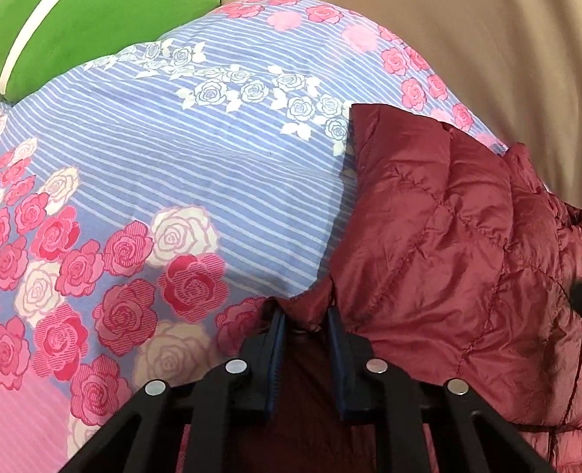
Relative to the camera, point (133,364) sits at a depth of 9.0 cm.
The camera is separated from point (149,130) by 16.3 cm.
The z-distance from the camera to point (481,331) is 11.5 cm.
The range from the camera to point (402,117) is 18.9 cm.
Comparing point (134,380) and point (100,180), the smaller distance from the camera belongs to point (134,380).
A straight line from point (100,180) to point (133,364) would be 11.2 cm long.
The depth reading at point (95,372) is 8.1 cm.
